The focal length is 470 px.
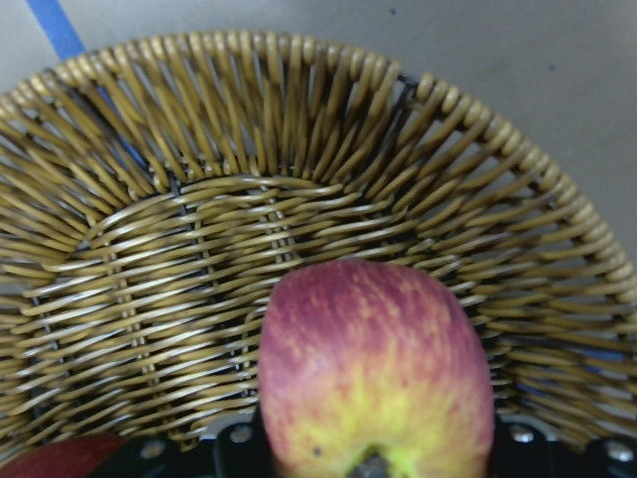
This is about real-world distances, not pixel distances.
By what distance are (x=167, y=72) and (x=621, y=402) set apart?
18.1cm

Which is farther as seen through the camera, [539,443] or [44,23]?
[44,23]

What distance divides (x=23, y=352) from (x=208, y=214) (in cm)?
9.1

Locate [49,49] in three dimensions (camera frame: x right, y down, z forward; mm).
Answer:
(-97, -68, 172)

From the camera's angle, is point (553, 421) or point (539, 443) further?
point (553, 421)

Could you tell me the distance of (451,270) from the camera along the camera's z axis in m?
0.17

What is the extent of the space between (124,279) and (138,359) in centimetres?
3.4

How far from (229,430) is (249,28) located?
12.9cm

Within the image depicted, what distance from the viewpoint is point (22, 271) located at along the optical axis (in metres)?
0.17

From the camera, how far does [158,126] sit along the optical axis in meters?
0.16

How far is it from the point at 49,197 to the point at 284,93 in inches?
3.57

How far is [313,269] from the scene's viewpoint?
0.414ft

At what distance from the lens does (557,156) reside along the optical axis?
6.52 inches

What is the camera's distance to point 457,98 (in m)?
0.14

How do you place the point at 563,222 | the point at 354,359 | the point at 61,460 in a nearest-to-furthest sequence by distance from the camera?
1. the point at 354,359
2. the point at 563,222
3. the point at 61,460

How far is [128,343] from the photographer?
7.31 inches

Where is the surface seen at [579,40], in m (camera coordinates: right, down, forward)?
(0.088, -0.067, 0.157)

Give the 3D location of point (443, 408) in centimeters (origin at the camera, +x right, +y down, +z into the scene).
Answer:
(2.8, 3.8, 10.4)

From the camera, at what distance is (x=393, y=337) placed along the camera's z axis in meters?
0.10

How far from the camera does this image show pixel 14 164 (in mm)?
156

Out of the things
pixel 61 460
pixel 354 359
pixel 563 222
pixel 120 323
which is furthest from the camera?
pixel 120 323

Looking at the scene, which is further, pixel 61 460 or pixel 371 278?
pixel 61 460
